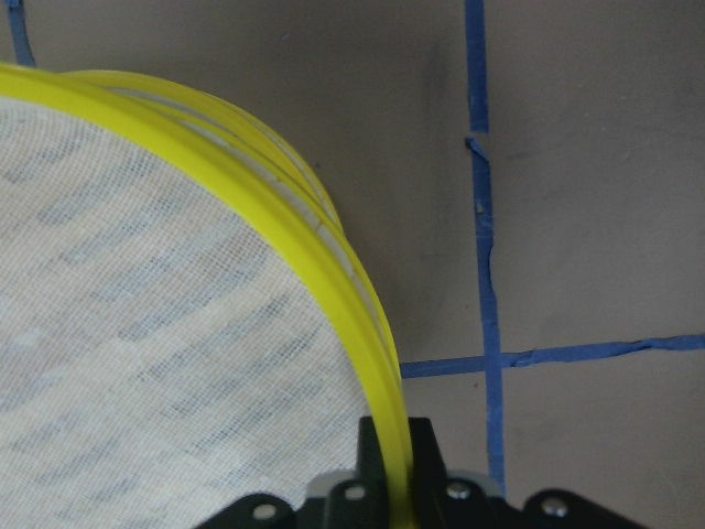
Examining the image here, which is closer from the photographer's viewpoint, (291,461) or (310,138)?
(291,461)

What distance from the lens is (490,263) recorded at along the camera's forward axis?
0.294 m

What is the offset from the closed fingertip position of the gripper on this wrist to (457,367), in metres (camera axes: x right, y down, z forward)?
(0.050, 0.004, 0.147)

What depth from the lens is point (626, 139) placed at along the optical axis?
0.915 ft

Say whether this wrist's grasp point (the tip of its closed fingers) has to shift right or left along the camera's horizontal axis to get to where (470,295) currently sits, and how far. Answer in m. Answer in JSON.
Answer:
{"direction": "right", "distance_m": 0.056}

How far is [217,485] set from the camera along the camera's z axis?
0.523 feet

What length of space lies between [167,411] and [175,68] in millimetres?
197

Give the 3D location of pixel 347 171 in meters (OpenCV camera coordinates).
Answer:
(-0.004, -0.052, 0.285)

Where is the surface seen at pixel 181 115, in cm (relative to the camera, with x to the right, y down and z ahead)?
(-4.3, -3.7, 12.7)

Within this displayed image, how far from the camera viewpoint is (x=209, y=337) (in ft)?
0.491

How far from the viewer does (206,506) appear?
0.161 m

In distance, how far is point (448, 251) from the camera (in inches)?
11.54

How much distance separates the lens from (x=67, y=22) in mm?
271

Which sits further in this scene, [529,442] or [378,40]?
[529,442]

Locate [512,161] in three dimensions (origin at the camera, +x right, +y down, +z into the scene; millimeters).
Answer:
(87, -57, 282)

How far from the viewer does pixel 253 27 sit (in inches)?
10.65

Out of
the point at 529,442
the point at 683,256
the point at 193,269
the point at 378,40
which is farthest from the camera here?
the point at 529,442

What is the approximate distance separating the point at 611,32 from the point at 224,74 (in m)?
0.206

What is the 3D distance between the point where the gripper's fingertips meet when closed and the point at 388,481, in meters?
0.033

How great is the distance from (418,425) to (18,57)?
285 millimetres

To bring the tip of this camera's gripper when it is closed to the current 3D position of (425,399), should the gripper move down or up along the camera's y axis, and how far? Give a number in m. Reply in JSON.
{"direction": "down", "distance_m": 0.025}

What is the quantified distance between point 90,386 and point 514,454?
25.7cm

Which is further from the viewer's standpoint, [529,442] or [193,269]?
[529,442]

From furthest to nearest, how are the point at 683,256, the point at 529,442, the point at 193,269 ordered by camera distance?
the point at 529,442
the point at 683,256
the point at 193,269

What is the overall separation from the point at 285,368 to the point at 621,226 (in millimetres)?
226

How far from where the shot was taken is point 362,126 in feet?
0.919

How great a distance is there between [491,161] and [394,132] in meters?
0.056
